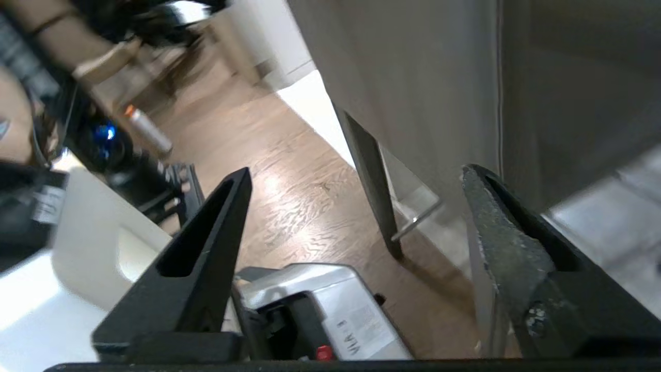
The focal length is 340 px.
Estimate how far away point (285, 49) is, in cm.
158.3
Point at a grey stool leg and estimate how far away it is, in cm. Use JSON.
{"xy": [363, 146], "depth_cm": 61.4}
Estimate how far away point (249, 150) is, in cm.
146.7
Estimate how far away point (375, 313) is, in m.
0.59
